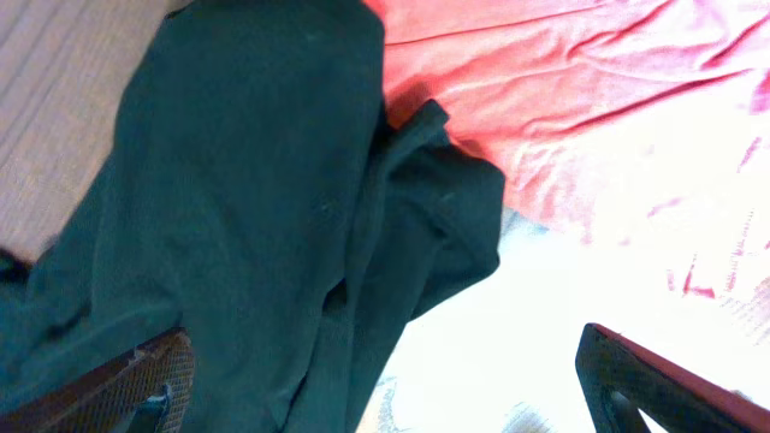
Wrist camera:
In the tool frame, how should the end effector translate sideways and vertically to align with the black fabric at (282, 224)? It's 80 mm to the left and 64 mm down.
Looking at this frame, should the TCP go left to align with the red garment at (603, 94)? no
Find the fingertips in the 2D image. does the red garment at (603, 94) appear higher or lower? The red garment at (603, 94) is higher in the 2D image.
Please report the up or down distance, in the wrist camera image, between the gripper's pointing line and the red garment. You need 37 mm up.
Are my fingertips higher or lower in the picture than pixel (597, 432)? In the picture, the fingertips appear higher than pixel (597, 432).
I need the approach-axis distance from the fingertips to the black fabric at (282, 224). 205 mm more.
